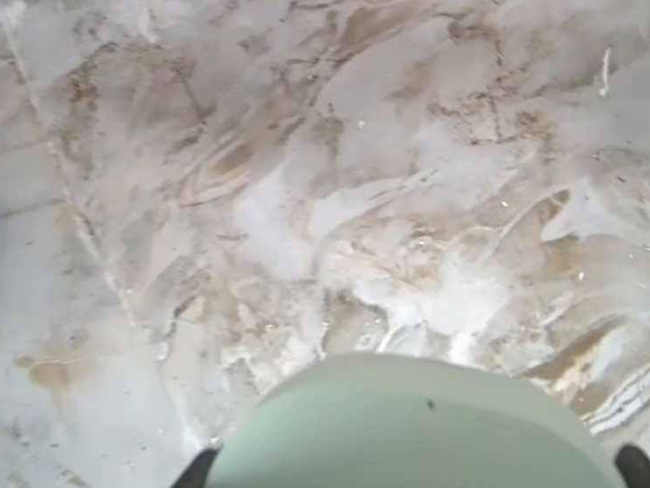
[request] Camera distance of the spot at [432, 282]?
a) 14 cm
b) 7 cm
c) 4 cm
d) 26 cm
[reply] d)
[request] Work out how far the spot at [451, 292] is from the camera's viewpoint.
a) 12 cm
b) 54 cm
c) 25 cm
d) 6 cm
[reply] c)
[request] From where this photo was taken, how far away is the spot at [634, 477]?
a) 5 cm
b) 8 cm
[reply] b)
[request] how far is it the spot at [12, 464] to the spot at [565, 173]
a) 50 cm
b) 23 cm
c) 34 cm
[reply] c)
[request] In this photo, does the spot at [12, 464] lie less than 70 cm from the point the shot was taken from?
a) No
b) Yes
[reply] b)
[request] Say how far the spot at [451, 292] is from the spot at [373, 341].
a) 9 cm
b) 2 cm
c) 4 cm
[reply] c)
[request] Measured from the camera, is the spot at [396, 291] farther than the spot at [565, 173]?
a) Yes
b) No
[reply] a)
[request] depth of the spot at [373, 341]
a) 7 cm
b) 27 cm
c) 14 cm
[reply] b)
